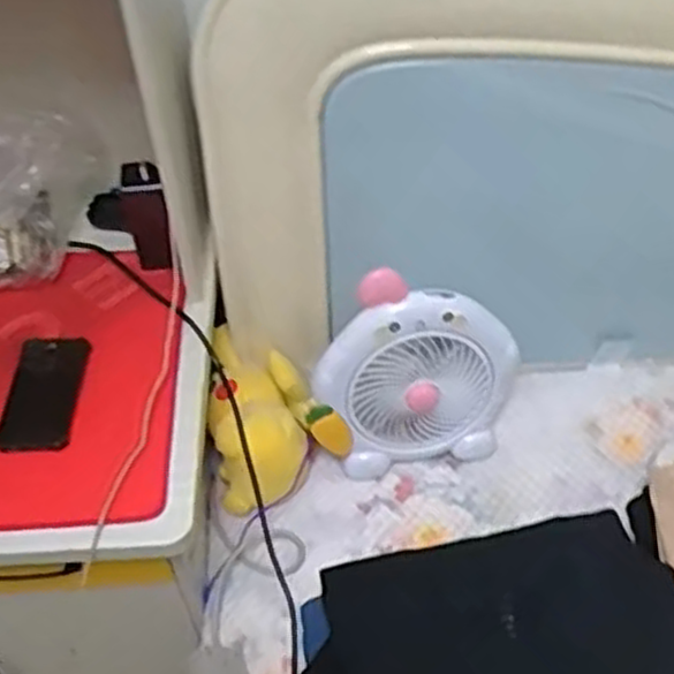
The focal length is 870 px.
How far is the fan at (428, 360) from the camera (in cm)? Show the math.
Edge pixels: (382, 267), (382, 476)
True size ~ 27.1 cm
Apparent size = 476 - 267 = 209 px
Distance = focal length * true size / apparent size = 870 * 27.1 / 209 = 112.8 cm
